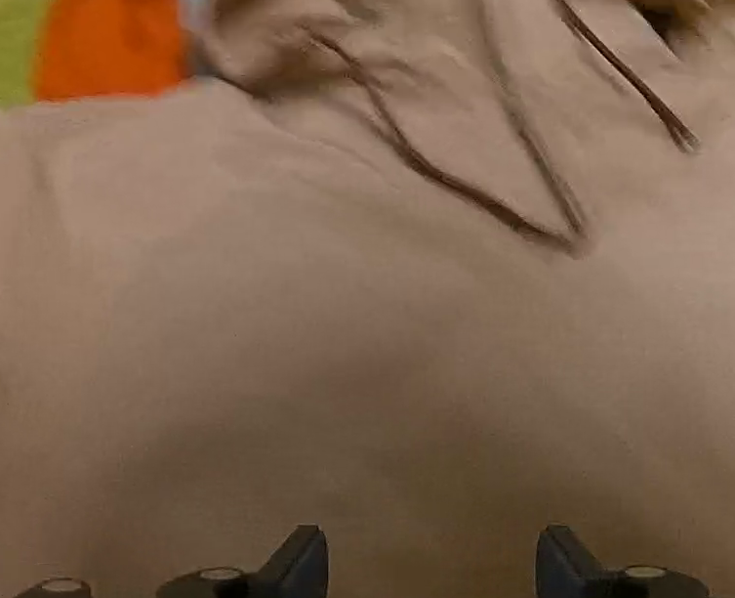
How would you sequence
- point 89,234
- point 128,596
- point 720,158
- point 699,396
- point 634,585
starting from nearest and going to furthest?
point 634,585
point 128,596
point 699,396
point 89,234
point 720,158

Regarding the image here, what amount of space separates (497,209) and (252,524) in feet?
0.546

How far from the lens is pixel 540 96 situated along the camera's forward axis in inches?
12.69

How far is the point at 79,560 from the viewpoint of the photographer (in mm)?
161

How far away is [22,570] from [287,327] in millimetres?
112

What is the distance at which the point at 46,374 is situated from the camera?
8.02 inches

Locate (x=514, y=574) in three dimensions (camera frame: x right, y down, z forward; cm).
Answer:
(3.6, 6.8, 16.7)

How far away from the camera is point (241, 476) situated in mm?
188

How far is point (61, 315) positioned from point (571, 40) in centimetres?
26.6

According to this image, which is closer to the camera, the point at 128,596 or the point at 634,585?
the point at 634,585

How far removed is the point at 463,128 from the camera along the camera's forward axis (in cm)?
31.1

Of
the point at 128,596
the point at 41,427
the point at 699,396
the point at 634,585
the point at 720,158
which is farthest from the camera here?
the point at 720,158

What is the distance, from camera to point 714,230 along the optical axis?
28.5cm

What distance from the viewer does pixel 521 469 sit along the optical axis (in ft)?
0.638

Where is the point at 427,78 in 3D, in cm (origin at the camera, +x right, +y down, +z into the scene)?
(2.6, -10.2, 32.3)

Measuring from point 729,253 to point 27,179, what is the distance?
0.290 m

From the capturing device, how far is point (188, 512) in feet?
0.580

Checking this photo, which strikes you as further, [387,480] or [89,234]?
[89,234]

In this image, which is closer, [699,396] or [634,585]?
[634,585]

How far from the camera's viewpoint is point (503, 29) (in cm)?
32.9

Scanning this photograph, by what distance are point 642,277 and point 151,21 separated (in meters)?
0.292

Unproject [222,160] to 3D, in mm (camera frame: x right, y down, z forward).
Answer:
(-60, -57, 289)

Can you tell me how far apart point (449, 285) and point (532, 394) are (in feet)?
0.177
